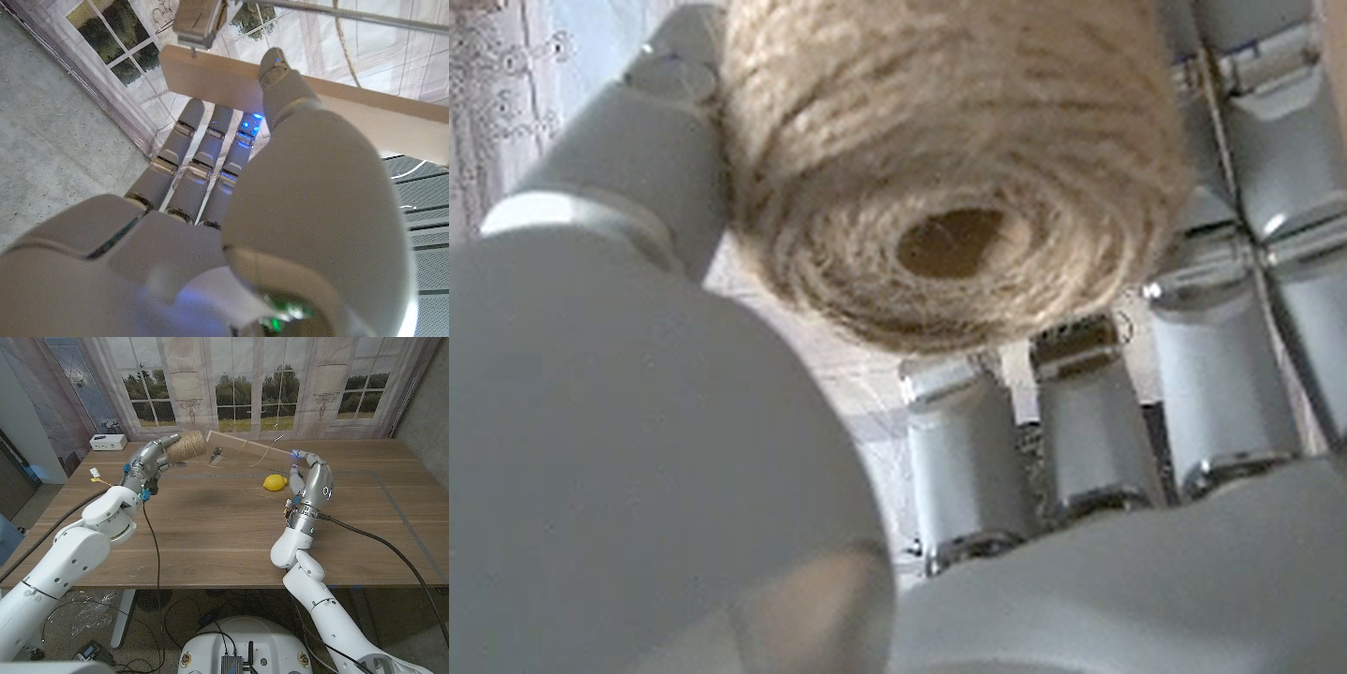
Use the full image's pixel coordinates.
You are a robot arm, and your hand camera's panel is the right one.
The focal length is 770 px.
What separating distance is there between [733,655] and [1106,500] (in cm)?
8.6

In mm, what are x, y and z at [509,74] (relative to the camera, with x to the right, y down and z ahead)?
(-300, -188, 615)

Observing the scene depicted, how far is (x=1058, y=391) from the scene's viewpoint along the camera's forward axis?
0.425 ft

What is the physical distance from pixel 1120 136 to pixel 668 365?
2.18 inches

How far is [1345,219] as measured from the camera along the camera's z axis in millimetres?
98

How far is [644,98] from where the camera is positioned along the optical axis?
0.090 meters

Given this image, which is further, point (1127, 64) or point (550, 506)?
point (1127, 64)

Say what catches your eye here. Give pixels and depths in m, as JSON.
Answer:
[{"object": "spool", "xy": [941, 18], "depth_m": 0.081}]

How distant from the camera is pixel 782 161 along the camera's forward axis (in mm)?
87

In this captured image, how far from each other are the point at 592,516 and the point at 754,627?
0.040ft

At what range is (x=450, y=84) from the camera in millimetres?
611

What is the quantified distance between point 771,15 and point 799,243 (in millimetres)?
24

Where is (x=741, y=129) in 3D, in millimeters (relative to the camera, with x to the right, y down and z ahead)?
(-18, -22, 89)

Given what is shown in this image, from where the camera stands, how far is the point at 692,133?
0.291ft

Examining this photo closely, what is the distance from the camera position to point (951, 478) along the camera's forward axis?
126 millimetres

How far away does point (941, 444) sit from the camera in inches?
5.05

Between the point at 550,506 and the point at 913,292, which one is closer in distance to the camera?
the point at 550,506
